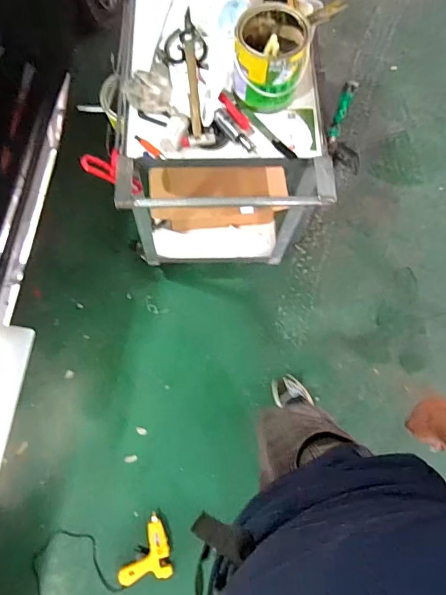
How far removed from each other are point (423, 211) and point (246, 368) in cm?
90.1

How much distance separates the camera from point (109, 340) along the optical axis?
58.84 inches

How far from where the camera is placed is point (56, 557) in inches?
50.53

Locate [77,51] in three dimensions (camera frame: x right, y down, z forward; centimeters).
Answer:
(-59.7, -100.2, 167.6)

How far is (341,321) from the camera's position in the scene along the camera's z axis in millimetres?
1542

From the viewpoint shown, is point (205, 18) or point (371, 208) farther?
point (371, 208)

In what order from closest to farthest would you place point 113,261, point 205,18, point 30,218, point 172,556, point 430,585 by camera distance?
point 430,585 < point 205,18 < point 172,556 < point 30,218 < point 113,261

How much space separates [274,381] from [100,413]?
61.1 centimetres

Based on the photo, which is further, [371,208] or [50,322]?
[371,208]

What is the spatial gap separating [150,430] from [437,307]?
112.4 cm

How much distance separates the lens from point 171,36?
1050 millimetres

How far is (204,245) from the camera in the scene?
59.97 inches

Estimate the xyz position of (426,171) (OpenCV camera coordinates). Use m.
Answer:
(0.841, -0.522, 1.765)

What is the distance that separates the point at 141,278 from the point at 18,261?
0.431 m

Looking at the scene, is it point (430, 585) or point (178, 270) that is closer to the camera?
point (430, 585)

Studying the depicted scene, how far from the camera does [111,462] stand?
1373 millimetres

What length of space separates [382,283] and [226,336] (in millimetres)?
620

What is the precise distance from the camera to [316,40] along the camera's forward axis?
107.0cm

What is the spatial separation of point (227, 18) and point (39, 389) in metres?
1.268

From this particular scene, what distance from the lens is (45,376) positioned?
1.425 meters

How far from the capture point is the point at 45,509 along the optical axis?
1.317 metres

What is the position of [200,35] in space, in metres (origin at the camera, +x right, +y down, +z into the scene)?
(-0.059, -0.669, 1.066)

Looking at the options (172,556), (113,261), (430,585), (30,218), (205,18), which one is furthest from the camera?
(113,261)
